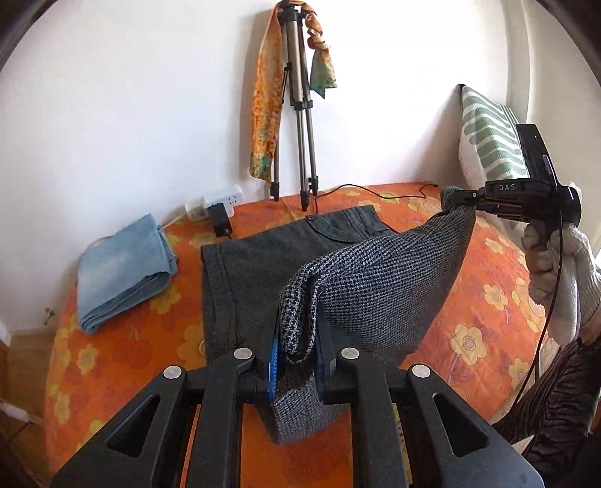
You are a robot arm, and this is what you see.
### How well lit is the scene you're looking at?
Brightly lit and clear

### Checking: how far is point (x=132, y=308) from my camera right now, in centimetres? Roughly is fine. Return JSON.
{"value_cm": 33}

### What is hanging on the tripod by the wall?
A colourful, mostly orange scarf-like cloth is draped over the tripod.

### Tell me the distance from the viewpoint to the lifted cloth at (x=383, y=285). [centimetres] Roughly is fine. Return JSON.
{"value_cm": 12}

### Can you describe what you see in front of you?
You are looking at a surface covered with an orange floral cloth against a white wall, with a folded light blue cloth, dark grey fabric, a tripod and a striped pillow on or around it. Your black gripper is at the bottom by a dark textured cloth, and a gloved hand on the right holds another black device that grips the cloth's raised end.

